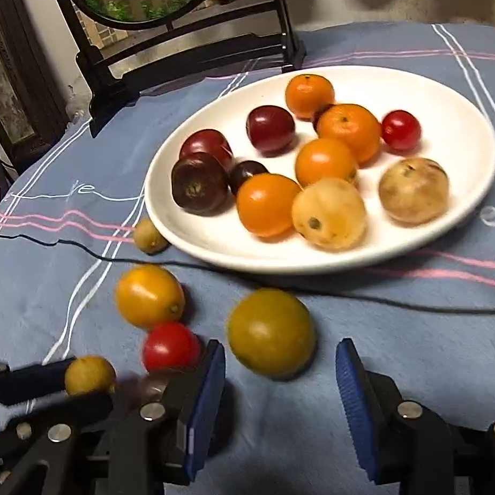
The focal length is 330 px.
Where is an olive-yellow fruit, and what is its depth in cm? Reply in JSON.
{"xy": [270, 334], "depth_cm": 13.0}
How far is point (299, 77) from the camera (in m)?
0.259
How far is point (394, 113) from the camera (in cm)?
20.5
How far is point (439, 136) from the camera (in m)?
0.214
